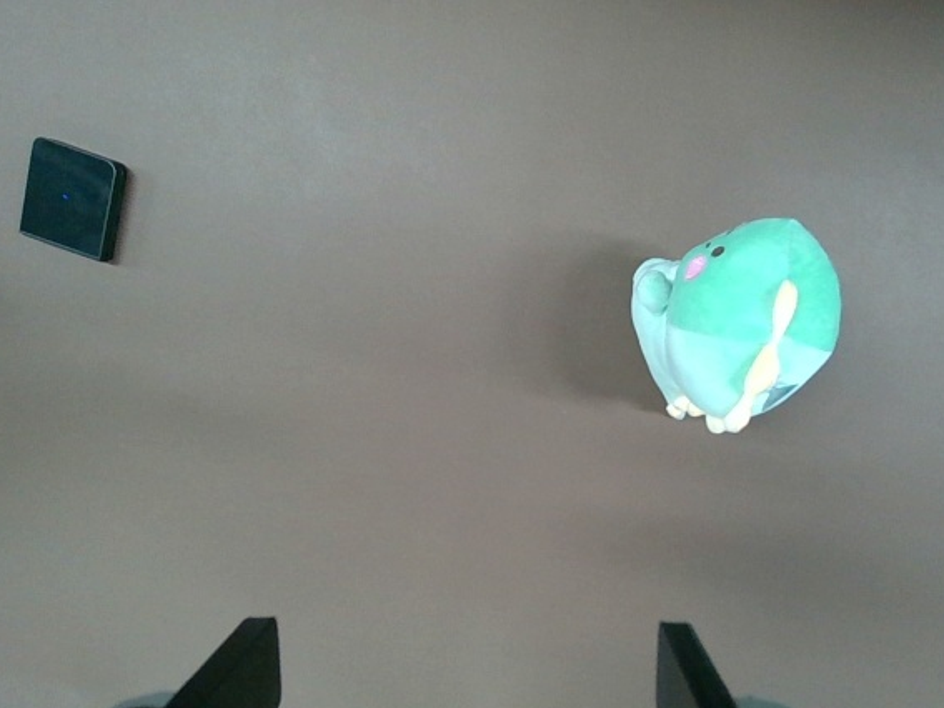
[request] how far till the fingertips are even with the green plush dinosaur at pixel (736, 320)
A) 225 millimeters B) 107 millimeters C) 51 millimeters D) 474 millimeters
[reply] A
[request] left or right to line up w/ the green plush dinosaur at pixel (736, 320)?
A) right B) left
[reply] A
